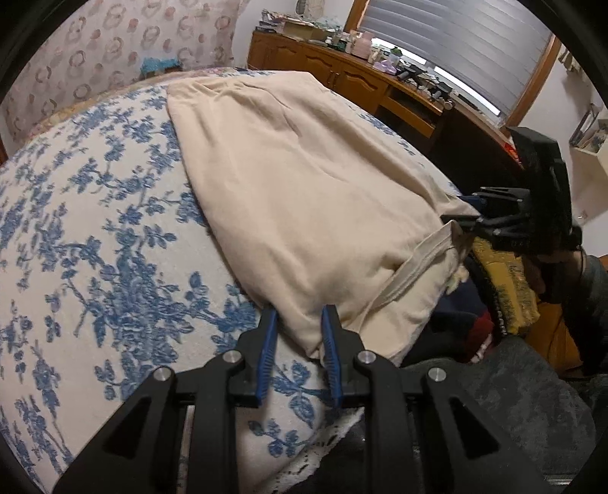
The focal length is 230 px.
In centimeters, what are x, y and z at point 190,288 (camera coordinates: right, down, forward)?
(-6.6, 2.2, 12.6)

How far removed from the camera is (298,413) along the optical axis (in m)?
0.098

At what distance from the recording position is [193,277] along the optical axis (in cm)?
13.0

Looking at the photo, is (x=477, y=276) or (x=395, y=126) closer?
(x=477, y=276)

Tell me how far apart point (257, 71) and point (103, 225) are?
1.450 ft

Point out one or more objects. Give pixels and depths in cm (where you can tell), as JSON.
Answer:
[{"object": "cream garment", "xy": [304, 182], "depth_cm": 17.5}, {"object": "blue-flowered bedspread", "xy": [95, 228]}, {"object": "cluttered wooden dresser", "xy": [342, 72], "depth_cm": 116.8}]

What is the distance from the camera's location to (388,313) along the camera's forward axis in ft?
0.466

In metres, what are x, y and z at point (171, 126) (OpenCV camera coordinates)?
(-0.145, -0.140, 0.203)

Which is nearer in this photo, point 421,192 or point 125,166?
point 125,166

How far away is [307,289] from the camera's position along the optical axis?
125 mm

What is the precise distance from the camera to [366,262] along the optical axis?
0.141 metres

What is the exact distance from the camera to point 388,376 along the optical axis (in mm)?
66

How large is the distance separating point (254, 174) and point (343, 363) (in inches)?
5.74

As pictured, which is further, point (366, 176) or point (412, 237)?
point (366, 176)

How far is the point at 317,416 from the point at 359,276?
84mm

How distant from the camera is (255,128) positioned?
0.691 ft

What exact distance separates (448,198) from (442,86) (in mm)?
1364

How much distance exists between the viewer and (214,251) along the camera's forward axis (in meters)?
0.144
